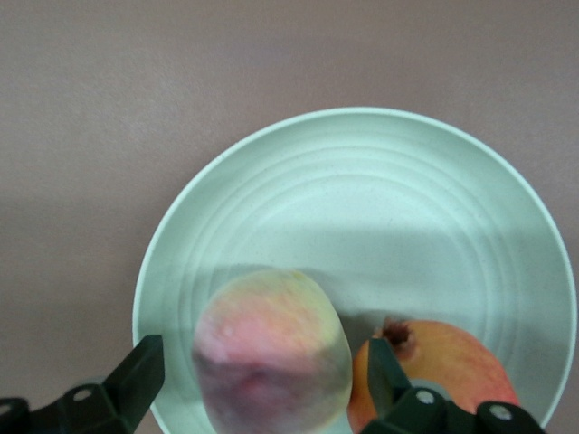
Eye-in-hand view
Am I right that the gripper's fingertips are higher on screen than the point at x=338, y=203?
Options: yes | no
no
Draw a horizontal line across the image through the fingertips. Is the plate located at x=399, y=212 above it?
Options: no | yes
yes
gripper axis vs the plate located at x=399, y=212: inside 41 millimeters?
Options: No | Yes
No
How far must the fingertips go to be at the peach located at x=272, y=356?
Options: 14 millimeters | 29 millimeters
29 millimeters
